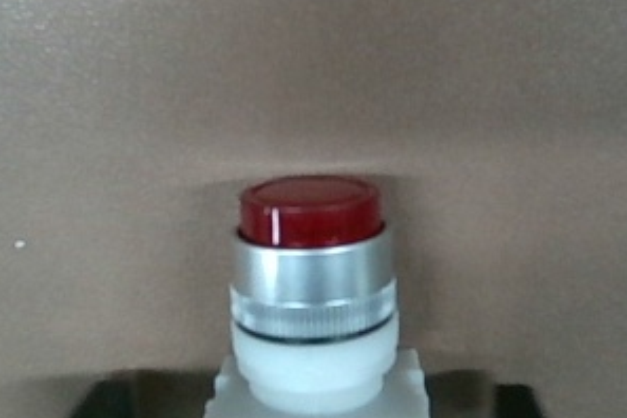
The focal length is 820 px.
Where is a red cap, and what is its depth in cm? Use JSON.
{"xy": [307, 212], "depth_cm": 12.8}
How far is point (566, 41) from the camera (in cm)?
14.7
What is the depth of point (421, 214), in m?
0.152
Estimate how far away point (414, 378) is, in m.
0.143
